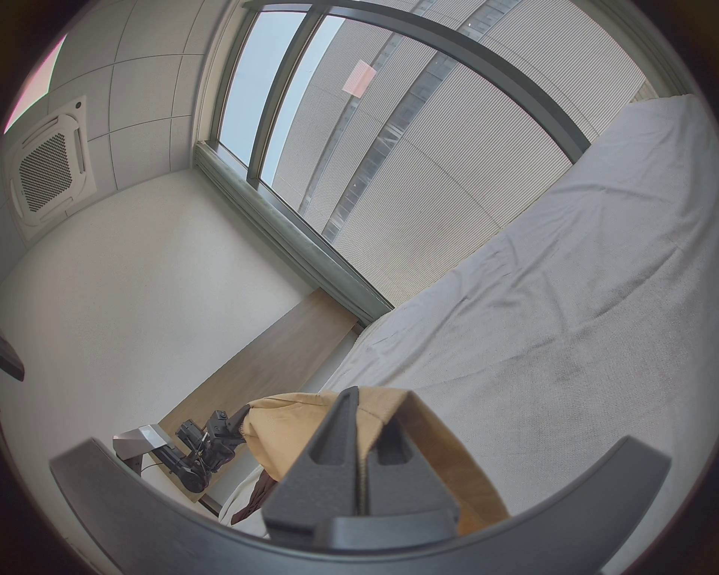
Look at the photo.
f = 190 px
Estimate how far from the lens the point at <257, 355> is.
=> about 0.999 metres
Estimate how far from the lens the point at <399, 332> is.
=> about 0.803 metres
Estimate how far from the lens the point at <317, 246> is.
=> about 1.324 metres
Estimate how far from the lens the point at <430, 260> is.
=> about 1.109 metres
